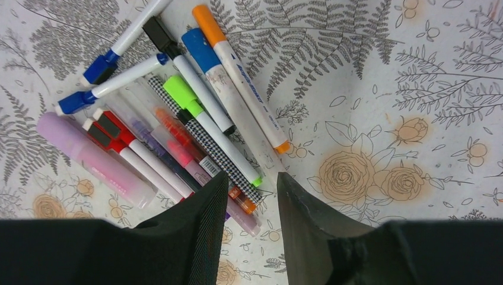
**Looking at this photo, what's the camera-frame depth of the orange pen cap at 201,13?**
Roughly 18.2 cm

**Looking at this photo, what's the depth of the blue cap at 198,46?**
Roughly 18.3 cm

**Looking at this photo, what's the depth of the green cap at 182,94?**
Roughly 19.5 cm

